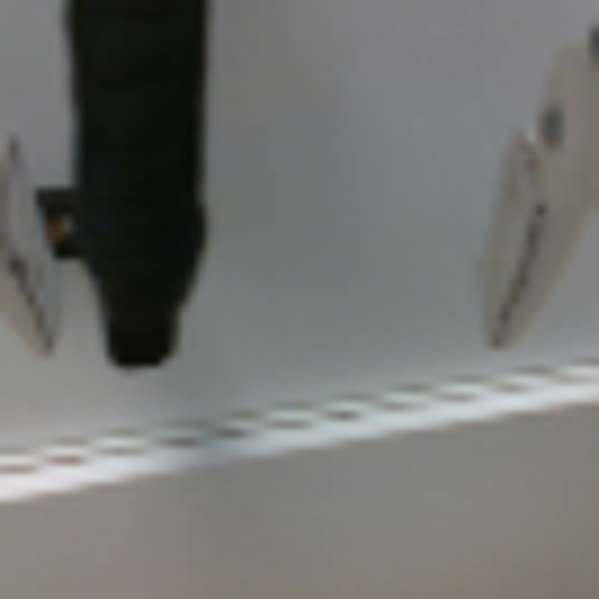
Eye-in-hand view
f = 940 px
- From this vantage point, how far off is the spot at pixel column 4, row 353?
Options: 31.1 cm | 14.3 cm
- 31.1 cm
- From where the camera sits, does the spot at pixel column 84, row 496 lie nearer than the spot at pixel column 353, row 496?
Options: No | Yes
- Yes
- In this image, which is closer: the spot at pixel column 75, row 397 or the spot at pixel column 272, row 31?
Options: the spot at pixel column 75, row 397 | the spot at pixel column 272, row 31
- the spot at pixel column 272, row 31
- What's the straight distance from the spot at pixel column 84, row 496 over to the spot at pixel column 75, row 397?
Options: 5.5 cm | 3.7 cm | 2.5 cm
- 3.7 cm
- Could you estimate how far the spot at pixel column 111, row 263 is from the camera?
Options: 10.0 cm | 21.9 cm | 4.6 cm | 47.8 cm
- 21.9 cm
